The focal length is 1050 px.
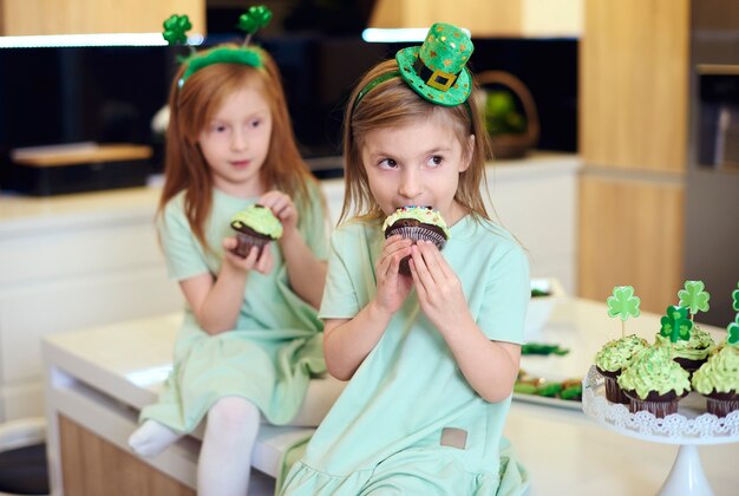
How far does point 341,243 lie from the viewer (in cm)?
149

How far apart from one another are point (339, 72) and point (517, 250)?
249cm

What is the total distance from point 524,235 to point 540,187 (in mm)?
182

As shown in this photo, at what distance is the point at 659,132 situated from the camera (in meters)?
3.49

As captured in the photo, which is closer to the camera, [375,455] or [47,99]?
[375,455]

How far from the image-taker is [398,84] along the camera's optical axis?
1365 mm

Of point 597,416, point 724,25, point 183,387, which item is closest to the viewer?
point 597,416

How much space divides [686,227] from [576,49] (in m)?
0.97

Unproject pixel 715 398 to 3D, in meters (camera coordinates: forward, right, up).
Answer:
(1.20, 0.40, -0.17)

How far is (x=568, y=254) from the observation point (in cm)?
387

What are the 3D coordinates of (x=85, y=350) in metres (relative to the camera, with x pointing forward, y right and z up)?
(2.01, -0.54, -0.20)

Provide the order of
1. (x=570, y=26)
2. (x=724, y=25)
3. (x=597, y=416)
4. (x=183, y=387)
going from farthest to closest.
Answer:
(x=570, y=26) > (x=724, y=25) > (x=183, y=387) > (x=597, y=416)

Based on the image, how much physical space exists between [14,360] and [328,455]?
1.73m

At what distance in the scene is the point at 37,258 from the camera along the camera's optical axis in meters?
2.85

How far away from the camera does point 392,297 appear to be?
1340 millimetres

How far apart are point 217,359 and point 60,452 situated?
0.61m

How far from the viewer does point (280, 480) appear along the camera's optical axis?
1.48 meters

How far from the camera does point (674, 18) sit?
335cm

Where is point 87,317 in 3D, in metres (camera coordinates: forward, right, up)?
(2.97, -0.80, -0.20)

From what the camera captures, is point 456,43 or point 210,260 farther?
point 210,260

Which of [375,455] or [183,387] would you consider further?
[183,387]

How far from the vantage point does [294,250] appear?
6.02ft

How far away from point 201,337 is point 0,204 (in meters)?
1.43
